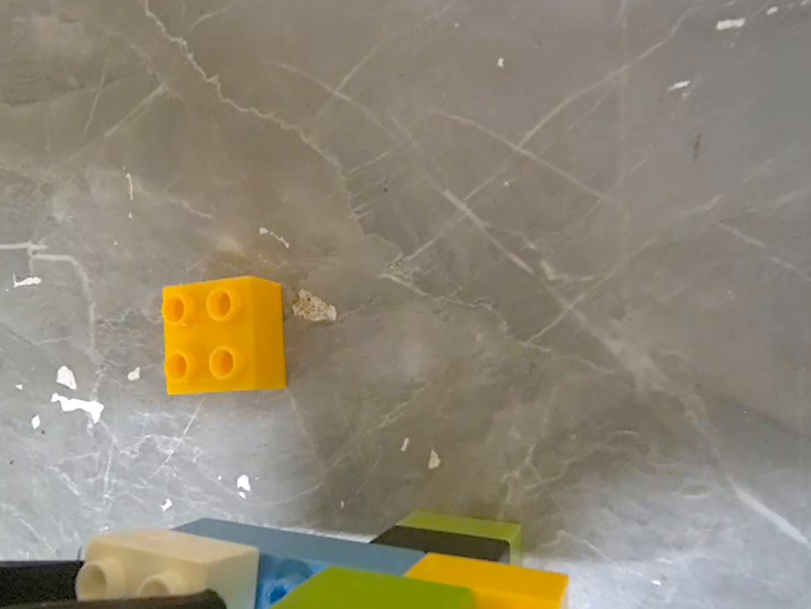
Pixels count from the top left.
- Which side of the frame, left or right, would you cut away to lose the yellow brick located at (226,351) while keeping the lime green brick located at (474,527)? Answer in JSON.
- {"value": "left"}
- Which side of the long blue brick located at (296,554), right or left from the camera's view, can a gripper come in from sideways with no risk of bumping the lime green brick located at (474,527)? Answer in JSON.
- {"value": "left"}
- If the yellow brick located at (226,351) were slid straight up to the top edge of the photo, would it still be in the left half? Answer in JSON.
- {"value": "yes"}
